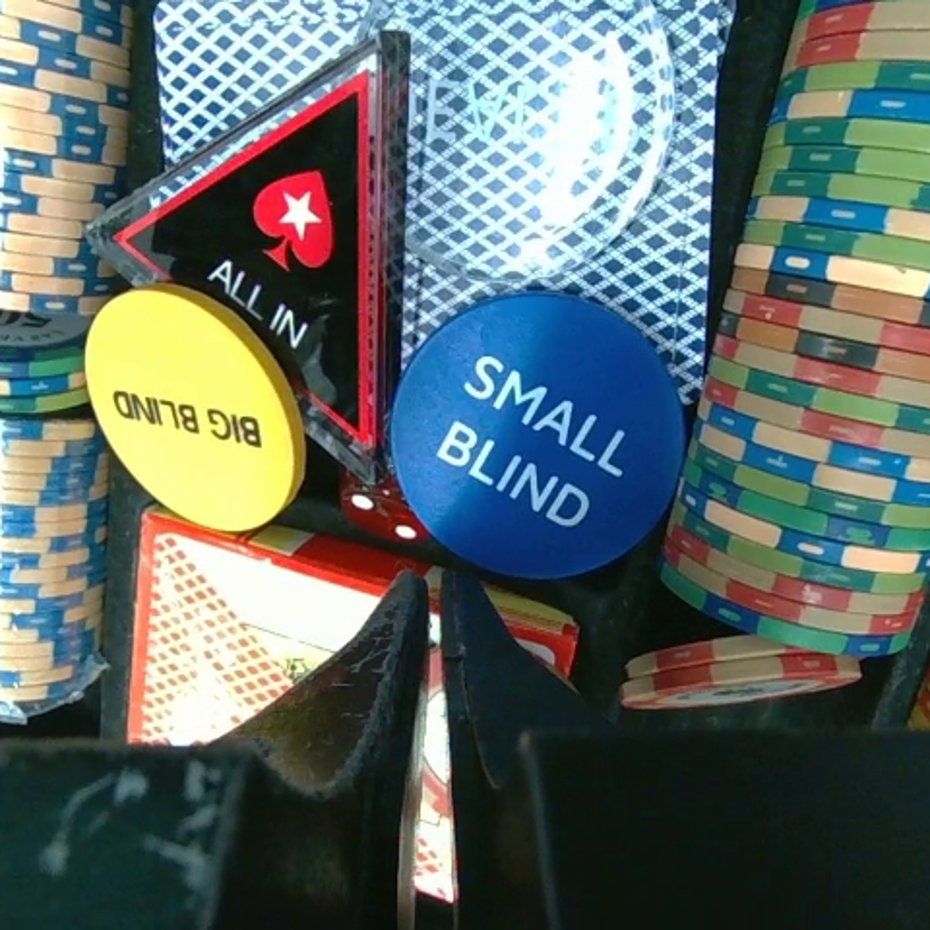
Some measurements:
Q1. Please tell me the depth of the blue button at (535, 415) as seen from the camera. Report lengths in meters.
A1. around 0.136 meters

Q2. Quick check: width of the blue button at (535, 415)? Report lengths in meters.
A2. around 0.047 meters

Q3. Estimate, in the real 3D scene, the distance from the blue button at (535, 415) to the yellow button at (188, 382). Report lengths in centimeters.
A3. around 6.1 centimeters

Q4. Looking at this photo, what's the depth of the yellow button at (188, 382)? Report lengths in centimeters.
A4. around 14.6 centimeters

